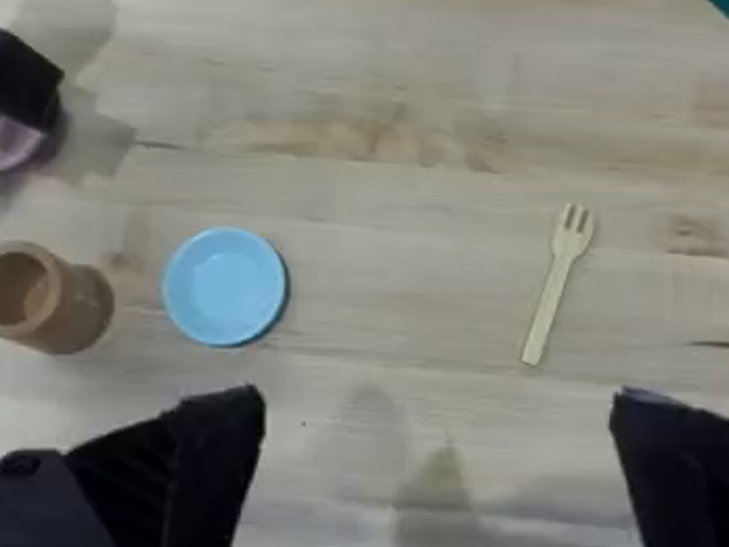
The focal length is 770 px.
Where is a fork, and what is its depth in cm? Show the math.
Location: (554, 283)
Edges: (540, 361), (580, 205)
Apparent size = √((580 − 540)² + (361 − 205)²) = 161 px
Actual size ≈ 10.8 cm
Distance from the camera = focal length × actual size ÷ apparent size = 770 × 10.8 ÷ 161 = 51.7 cm
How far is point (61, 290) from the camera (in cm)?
45.0
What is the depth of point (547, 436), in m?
0.48
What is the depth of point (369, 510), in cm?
47.6
